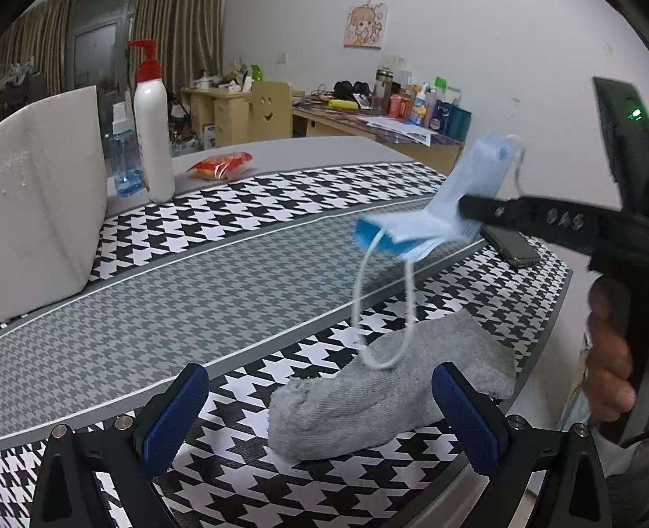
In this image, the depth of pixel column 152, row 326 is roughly 0.150 m.
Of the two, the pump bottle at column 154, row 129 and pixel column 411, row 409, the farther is the pump bottle at column 154, row 129.
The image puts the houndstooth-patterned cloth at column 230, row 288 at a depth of 0.186 m.
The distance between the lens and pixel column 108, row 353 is 0.127 m.
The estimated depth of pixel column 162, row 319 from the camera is 0.156 m.
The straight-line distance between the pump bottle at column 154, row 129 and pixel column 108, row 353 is 0.220 m.
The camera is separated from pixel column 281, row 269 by 0.209 m.
